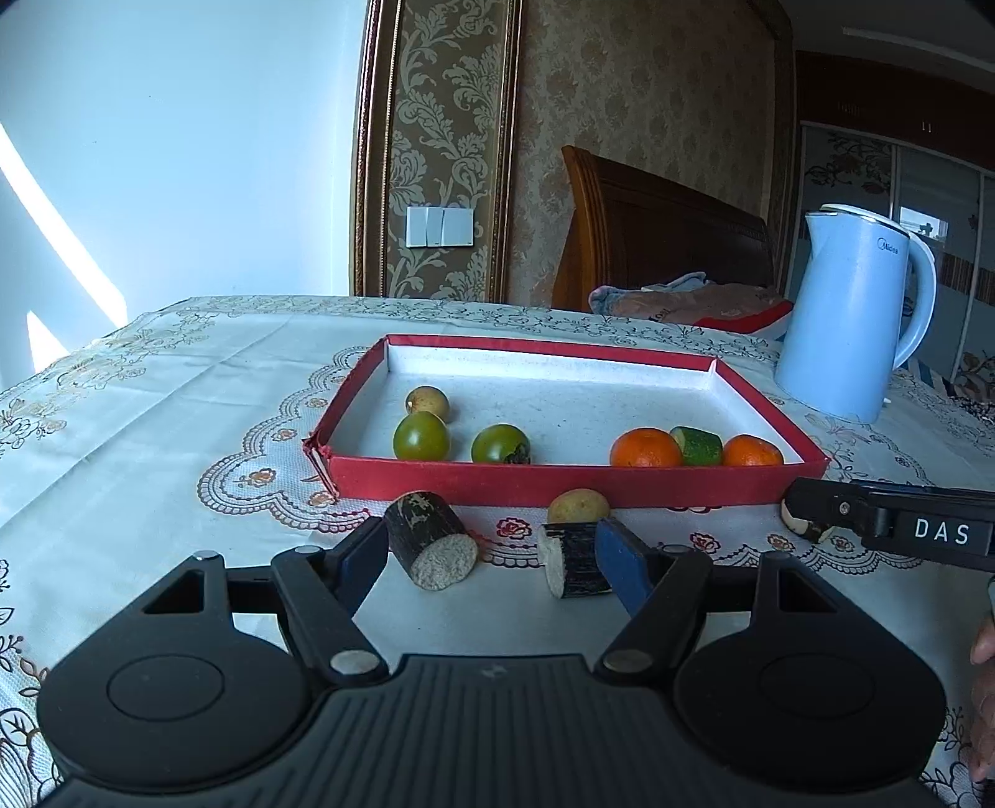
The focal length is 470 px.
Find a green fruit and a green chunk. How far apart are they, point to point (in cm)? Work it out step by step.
Green fruit: pixel (420, 436), depth ≈ 26.3 cm
Green chunk: pixel (699, 447), depth ≈ 26.8 cm
Offset in the image plane ≈ 17.0 cm
Depth offset = 26.8 - 26.3 = 0.5 cm
Total distance = √(offset in the image plane² + depth offset²) = √(17.0² + 0.5²) = 17.0 cm
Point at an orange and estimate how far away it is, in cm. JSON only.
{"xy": [640, 447], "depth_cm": 25.7}
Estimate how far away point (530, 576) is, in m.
0.207
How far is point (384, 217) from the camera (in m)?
0.885
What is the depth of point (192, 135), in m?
0.627
